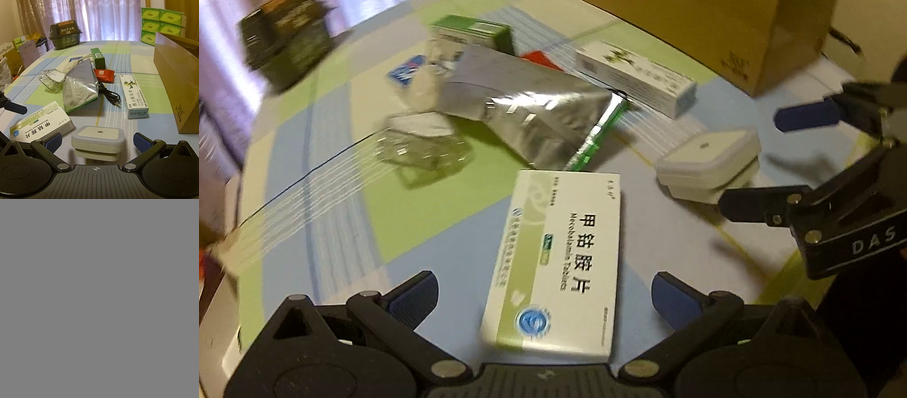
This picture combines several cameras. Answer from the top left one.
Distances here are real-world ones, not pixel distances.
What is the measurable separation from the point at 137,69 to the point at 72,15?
142.1 centimetres

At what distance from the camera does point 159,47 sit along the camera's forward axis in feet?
1.001

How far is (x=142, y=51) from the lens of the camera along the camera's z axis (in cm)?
51.3

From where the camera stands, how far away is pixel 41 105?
0.866 feet

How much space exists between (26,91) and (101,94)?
0.258 metres

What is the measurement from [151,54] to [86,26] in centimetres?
125.0

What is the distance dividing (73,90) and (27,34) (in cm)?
197.8

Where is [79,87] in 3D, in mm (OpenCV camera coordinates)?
(-40, -24, 227)

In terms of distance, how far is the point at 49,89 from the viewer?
31.5 centimetres

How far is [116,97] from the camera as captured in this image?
252 mm

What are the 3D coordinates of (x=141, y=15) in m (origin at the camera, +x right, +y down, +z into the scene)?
(0.264, -0.526, 0.539)

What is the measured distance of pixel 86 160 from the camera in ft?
0.511

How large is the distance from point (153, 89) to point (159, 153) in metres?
0.240

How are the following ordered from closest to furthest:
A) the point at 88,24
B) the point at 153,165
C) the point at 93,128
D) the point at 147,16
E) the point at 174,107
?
the point at 153,165
the point at 93,128
the point at 174,107
the point at 147,16
the point at 88,24

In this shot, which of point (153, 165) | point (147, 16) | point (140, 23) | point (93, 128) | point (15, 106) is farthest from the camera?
point (140, 23)

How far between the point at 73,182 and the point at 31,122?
0.608ft

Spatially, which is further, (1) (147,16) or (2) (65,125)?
(1) (147,16)

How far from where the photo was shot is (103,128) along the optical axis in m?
0.140

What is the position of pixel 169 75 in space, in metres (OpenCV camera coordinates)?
(0.172, -0.061, 0.241)

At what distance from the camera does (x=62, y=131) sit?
18.8 cm

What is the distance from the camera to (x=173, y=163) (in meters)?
0.050

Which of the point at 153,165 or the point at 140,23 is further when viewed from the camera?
the point at 140,23

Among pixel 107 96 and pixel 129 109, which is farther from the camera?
pixel 107 96
